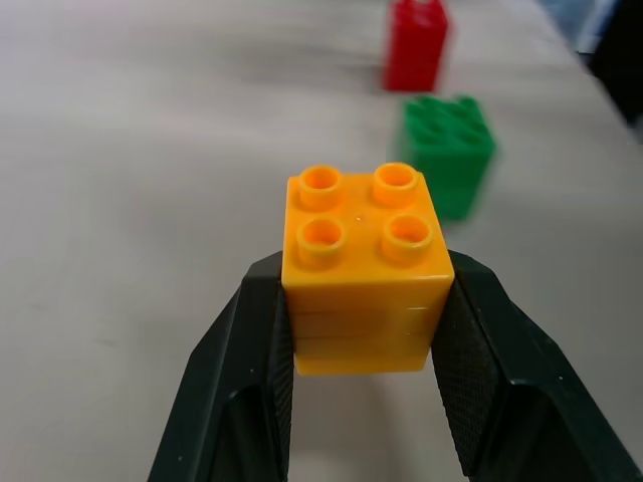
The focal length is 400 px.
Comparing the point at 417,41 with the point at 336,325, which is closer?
the point at 336,325

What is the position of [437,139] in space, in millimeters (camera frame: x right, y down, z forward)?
(39, -35, 132)

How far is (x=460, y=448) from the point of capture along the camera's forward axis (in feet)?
0.236

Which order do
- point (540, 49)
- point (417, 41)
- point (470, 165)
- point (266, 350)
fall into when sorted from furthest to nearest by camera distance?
point (540, 49)
point (417, 41)
point (470, 165)
point (266, 350)

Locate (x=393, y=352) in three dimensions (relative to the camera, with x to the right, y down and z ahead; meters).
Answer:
(0.016, 0.025, 0.088)

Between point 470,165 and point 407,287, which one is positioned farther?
point 470,165

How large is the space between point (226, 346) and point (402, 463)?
50 mm

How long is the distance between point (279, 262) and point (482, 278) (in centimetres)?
3.9

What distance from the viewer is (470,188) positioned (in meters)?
0.143

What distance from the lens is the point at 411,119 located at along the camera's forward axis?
14.1 centimetres

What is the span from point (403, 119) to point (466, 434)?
0.358ft

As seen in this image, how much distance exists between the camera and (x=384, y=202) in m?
0.085

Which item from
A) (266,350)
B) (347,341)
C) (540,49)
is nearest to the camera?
(266,350)

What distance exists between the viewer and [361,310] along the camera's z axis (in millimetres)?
78

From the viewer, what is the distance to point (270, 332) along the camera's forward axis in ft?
0.210

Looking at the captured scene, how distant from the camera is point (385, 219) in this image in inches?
3.25

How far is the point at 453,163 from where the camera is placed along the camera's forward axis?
13.4cm

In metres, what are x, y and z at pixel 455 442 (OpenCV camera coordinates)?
(0.025, 0.038, 0.074)

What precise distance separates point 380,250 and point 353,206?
1.4 cm

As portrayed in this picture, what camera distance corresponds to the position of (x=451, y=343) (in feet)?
0.244

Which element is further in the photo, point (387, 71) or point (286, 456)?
point (387, 71)

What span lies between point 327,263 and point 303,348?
24 mm
